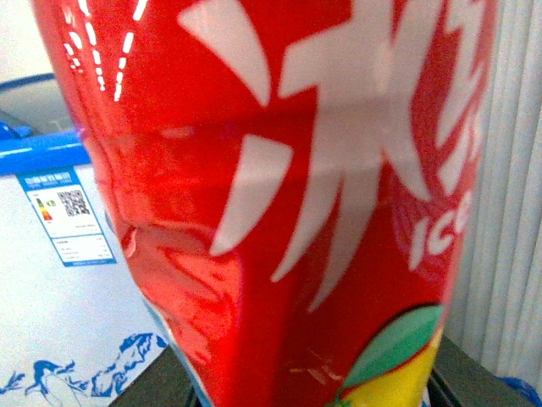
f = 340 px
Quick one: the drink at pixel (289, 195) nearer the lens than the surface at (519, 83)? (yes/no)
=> Yes
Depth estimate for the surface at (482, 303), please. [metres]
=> 0.634 m
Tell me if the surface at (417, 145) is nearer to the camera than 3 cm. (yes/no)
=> No
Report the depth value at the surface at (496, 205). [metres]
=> 0.523 m
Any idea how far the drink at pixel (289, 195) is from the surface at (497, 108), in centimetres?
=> 52.4 cm
